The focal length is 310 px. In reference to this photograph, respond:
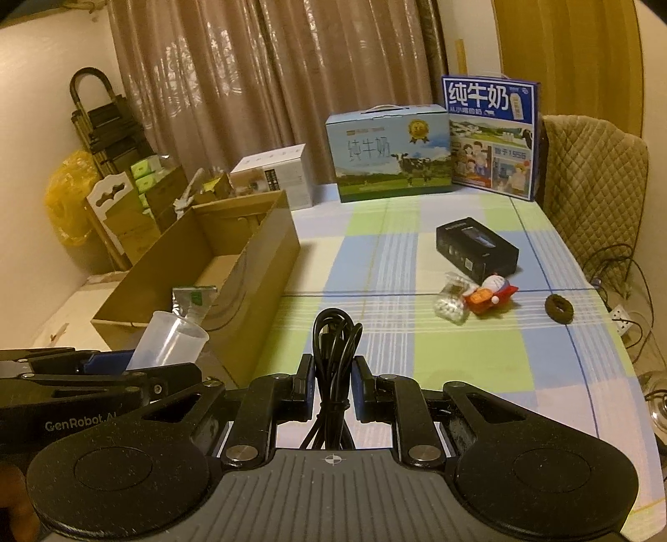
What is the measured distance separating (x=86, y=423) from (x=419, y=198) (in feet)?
2.36

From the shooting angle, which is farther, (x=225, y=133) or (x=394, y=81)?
(x=225, y=133)

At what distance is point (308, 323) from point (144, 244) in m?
1.13

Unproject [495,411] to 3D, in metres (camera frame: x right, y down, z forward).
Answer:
(0.045, 0.034, 0.072)

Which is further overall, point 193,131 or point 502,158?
point 193,131

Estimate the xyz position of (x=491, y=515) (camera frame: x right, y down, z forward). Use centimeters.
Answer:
(2.6, 3.8, 3.6)

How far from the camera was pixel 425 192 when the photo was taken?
0.69m

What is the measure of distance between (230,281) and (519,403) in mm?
361

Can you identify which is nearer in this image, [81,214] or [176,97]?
[81,214]

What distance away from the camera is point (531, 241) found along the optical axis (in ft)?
1.62

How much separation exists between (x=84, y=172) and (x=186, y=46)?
2.892 ft

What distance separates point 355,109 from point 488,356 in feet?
4.90

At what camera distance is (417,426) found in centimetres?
6.6

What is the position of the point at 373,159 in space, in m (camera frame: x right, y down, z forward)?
(0.091, -0.290, 0.656)

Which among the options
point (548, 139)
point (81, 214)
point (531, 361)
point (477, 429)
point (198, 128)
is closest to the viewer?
point (477, 429)

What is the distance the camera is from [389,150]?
63.6 centimetres

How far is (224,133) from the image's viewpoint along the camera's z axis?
1587 millimetres

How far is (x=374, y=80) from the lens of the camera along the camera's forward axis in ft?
4.20

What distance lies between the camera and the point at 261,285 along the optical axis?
0.43m

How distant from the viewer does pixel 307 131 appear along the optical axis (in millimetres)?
1510

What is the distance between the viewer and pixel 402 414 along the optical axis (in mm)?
72

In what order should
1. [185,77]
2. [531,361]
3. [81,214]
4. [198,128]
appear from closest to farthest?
1. [531,361]
2. [81,214]
3. [185,77]
4. [198,128]

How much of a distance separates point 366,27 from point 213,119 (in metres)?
0.99
